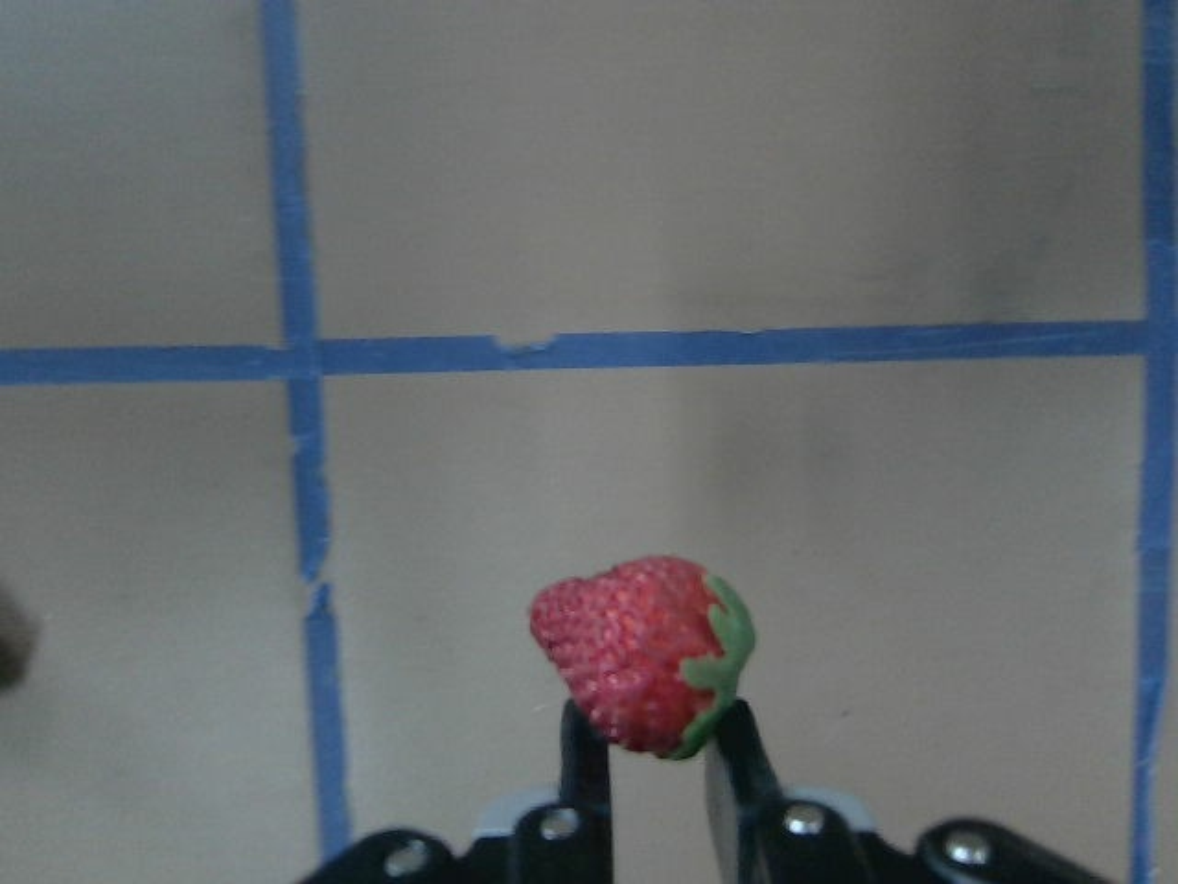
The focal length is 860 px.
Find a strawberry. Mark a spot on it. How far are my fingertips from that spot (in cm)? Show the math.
Where the fingertips would meet: pixel (656, 752), depth ~ 16.0 cm
Strawberry: pixel (648, 639), depth ~ 14.0 cm
Ahead = object depth - fingertip depth = 14.0 - 16.0 = -2.0 cm
Right of the fingertips ~ -0.3 cm
Down from the fingertips ~ -2.6 cm
Total distance = sqrt(ahead**2 + right**2 + down**2) = sqrt((-2.0)**2 + (-0.3)**2 + (-2.6)**2) = 3.3 cm
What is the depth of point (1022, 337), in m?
0.24
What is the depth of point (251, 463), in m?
0.24
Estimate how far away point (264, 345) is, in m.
0.24
